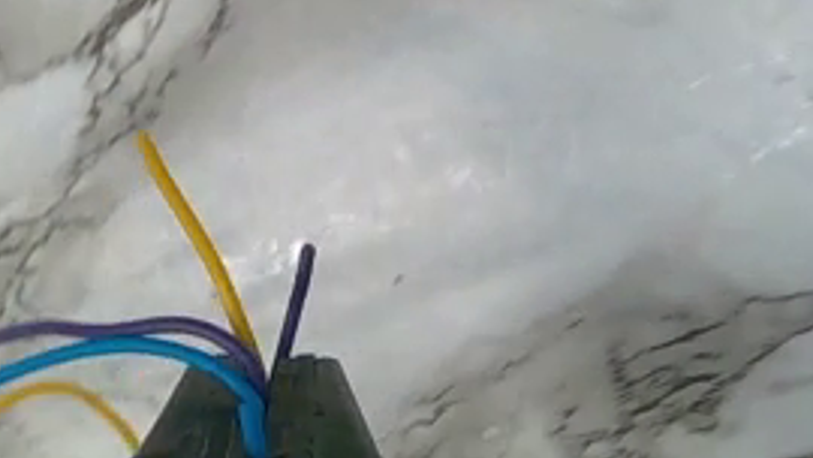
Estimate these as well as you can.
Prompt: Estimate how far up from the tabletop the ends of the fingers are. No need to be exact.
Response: approx. 0.07 meters

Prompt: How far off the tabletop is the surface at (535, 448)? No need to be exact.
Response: approx. 0.00 meters

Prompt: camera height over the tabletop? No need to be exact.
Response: approx. 0.20 meters

